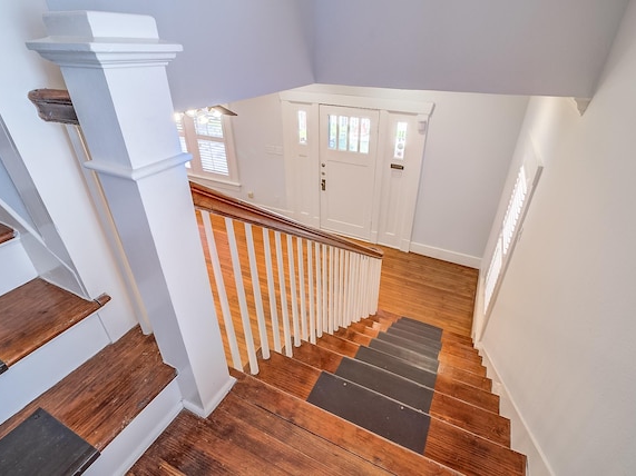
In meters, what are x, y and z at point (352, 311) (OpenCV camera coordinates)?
(0.29, 0.61, 2.77)

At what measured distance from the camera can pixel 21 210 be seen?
93 cm

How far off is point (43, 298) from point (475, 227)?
3.91 metres

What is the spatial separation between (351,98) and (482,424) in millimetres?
3377

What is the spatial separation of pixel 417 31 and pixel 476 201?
2.62 metres

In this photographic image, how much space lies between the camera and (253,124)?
4583mm

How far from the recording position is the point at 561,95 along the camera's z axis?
1.49 metres

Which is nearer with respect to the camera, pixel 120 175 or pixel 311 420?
pixel 120 175

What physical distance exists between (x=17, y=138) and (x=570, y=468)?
1.91m

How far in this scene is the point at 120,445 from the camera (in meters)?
0.99

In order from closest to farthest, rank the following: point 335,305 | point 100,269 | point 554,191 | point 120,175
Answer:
point 120,175 < point 100,269 < point 554,191 < point 335,305

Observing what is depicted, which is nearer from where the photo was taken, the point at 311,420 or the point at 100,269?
the point at 100,269

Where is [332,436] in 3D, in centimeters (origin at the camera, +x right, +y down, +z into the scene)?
(5, 71, 120)

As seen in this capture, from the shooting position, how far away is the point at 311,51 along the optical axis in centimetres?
179

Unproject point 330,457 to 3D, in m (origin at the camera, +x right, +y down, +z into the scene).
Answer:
(0.04, 0.74, 1.12)

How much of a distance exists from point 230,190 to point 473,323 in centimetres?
392

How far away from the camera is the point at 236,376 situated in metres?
1.36

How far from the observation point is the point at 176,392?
45.7 inches

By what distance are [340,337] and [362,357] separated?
0.23 m

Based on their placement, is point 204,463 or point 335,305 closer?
point 204,463

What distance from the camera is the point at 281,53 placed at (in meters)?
1.59

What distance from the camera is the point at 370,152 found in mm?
4073

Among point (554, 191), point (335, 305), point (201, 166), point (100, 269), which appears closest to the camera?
point (100, 269)
